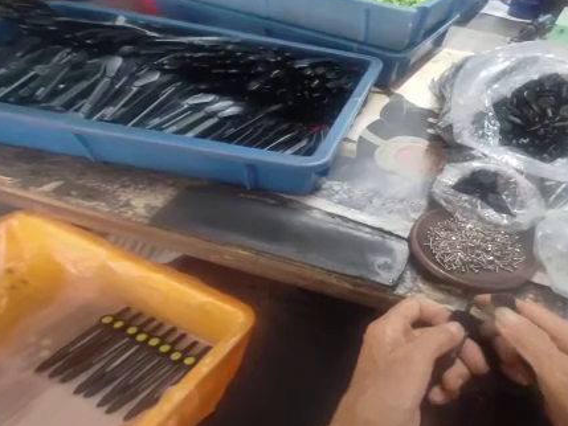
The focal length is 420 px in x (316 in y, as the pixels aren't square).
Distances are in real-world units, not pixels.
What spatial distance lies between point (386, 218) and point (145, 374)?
1.584 feet

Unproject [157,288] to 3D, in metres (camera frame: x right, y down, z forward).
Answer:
(-0.134, 0.111, 0.540)

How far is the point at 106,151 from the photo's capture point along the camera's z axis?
434mm

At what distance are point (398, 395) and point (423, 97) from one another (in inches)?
20.39

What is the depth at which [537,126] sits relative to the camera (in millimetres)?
426

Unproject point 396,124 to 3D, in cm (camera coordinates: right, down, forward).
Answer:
(14.4, -15.2, 51.8)

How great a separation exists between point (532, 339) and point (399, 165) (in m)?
0.292

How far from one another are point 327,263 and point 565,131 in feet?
1.146

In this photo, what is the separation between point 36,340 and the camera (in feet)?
2.406

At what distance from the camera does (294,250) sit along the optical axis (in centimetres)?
35.8

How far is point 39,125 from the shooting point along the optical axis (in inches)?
16.48

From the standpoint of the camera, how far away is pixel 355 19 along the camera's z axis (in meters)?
0.509

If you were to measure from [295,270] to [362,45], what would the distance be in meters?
0.415

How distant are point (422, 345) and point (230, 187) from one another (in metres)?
0.270

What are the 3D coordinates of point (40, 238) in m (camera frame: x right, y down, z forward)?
(-0.281, 0.037, 0.611)

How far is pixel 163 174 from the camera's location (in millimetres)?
453

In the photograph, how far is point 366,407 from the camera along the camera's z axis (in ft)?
0.726

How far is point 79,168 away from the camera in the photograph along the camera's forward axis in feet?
1.511
